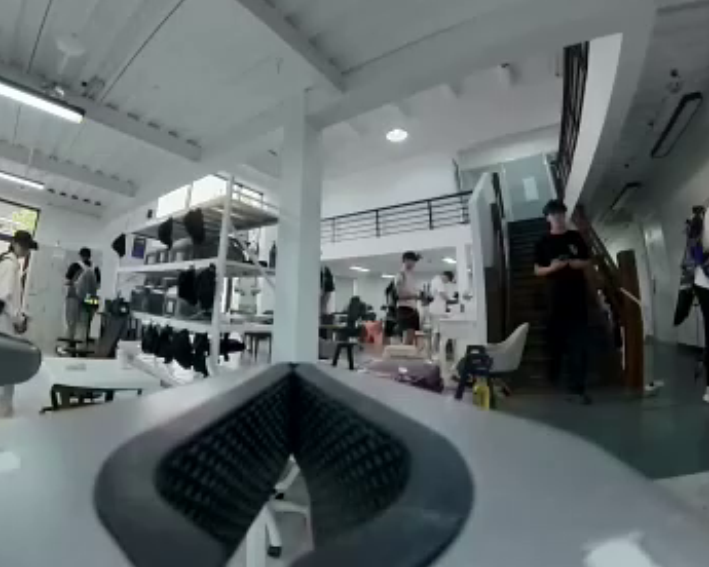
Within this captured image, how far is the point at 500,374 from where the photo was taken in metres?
1.800

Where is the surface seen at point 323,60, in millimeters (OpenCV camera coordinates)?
(-169, -1516, 1756)

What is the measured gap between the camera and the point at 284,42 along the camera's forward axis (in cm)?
142.3

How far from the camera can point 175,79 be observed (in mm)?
1816

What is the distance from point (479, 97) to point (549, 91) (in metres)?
1.513

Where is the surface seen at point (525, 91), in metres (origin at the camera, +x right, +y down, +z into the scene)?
(3.822, -3.847, 5.493)

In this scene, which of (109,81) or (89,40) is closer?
(89,40)

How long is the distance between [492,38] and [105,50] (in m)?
2.675

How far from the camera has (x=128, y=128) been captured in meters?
2.212

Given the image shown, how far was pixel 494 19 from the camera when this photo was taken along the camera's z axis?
1.404 metres

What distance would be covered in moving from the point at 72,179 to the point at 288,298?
387.5cm

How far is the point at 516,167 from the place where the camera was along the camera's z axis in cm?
606.9

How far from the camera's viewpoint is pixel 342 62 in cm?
186.3

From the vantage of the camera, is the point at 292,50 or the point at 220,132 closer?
the point at 292,50

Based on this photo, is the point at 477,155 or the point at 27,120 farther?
the point at 477,155

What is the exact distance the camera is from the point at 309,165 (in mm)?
2156

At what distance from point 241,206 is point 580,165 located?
4.172 meters

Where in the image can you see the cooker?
[414,372]
